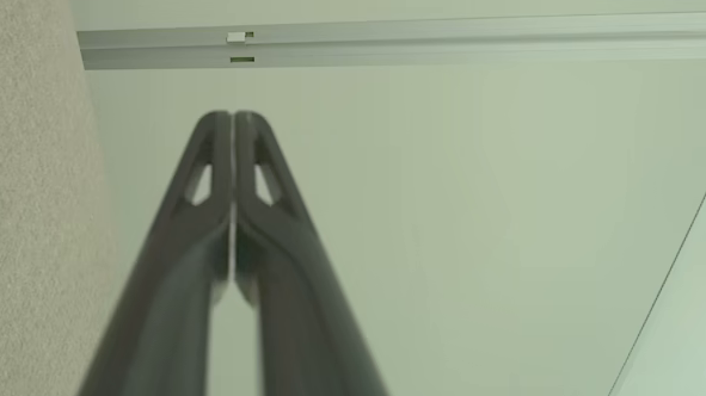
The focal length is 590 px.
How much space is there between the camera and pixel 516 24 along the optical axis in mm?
833

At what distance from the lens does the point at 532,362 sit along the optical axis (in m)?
1.413

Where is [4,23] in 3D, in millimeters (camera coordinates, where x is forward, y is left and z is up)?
(274, 185, 92)

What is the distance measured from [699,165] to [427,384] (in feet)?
2.294

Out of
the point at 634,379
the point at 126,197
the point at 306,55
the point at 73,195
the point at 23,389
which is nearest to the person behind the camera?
the point at 23,389

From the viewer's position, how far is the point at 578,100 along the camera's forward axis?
3.116ft

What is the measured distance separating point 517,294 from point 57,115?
3.421 feet

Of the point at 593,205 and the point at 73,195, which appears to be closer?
the point at 73,195

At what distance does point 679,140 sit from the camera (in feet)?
3.384

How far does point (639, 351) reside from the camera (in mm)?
1493

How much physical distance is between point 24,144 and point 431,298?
39.39 inches

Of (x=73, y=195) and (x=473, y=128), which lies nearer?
(x=73, y=195)

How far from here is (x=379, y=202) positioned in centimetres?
103.3

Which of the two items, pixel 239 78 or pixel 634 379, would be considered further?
pixel 634 379

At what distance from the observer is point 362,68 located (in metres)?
0.848

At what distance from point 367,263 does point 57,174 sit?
2.656 feet

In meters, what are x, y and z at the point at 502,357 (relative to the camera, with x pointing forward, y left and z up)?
(1.388, -0.302, -0.323)

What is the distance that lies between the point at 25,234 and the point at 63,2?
0.187 metres

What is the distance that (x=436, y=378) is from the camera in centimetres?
141.4

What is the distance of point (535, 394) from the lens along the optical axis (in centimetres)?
150.5

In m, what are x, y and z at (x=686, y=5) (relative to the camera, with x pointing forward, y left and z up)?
(0.859, -0.445, 0.264)

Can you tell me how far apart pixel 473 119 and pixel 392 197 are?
18.7cm

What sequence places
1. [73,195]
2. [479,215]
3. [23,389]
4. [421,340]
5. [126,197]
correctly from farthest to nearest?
[421,340] → [479,215] → [126,197] → [73,195] → [23,389]
